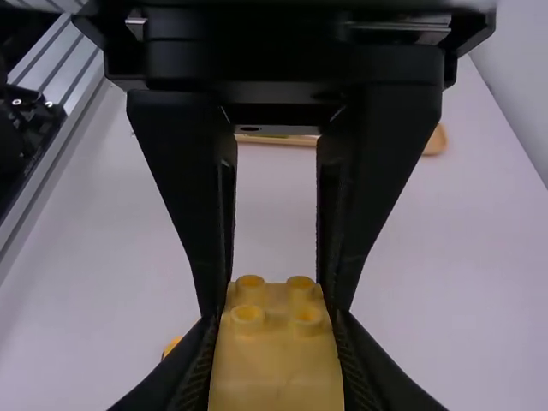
[request] The block near <276, 369> — depth?
[reply] 3.2 inches
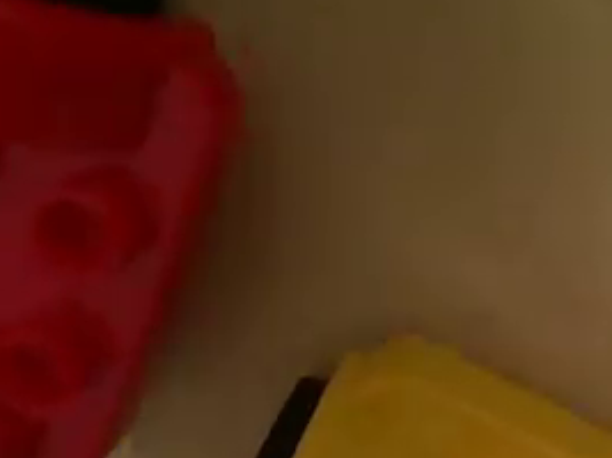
[request] The point at <189, 230> — depth?
[reply] 3.8 inches
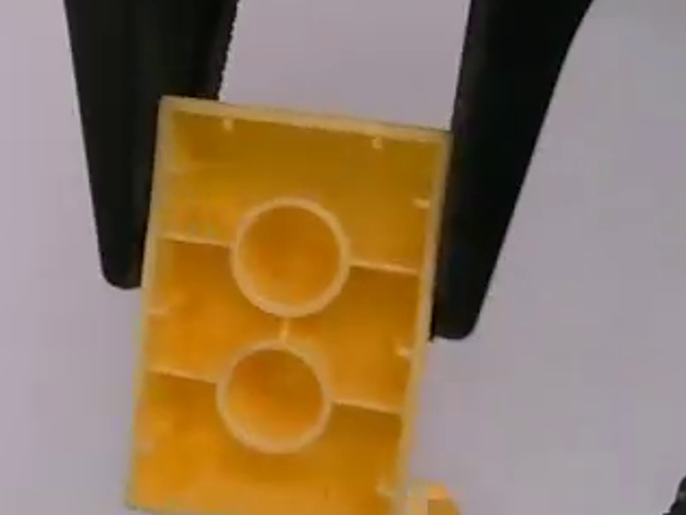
[request] The yellow block near <289, 316> — depth?
[reply] 3.7 inches
